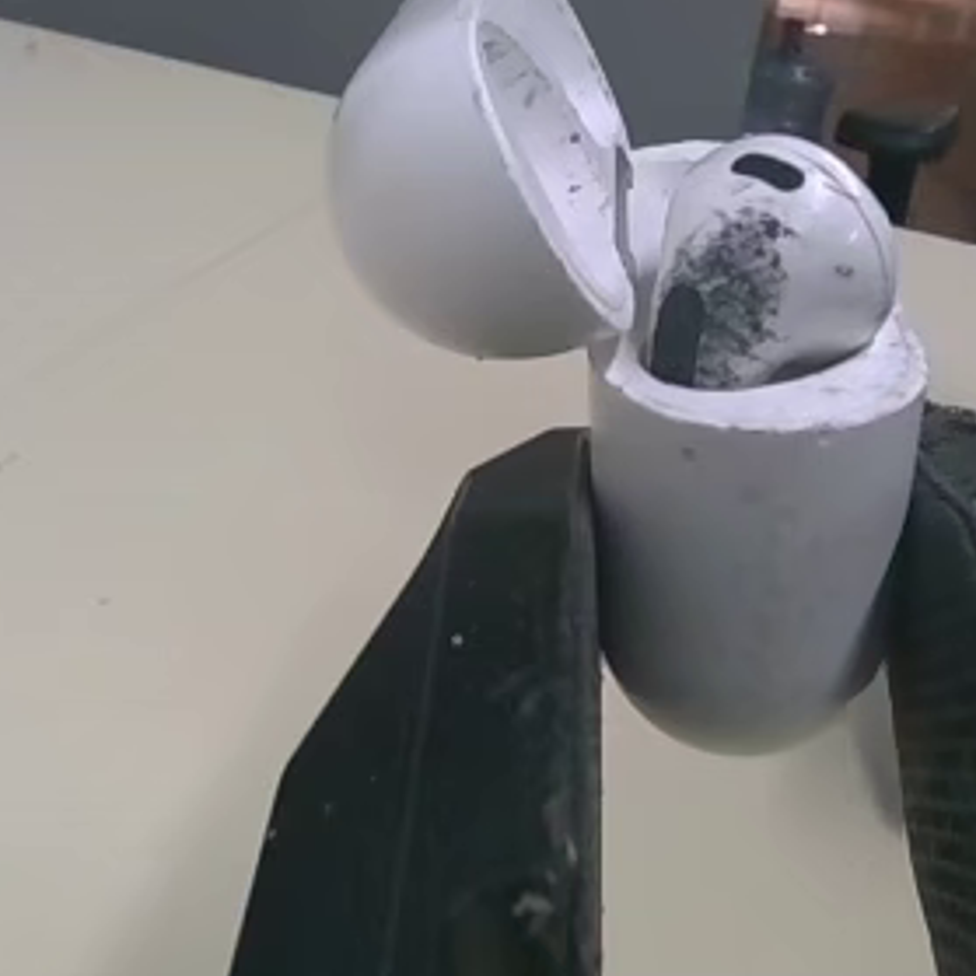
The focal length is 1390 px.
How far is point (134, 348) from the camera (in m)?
0.40
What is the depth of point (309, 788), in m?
0.07
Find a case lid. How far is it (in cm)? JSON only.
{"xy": [481, 148], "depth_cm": 7.0}
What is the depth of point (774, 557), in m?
0.08
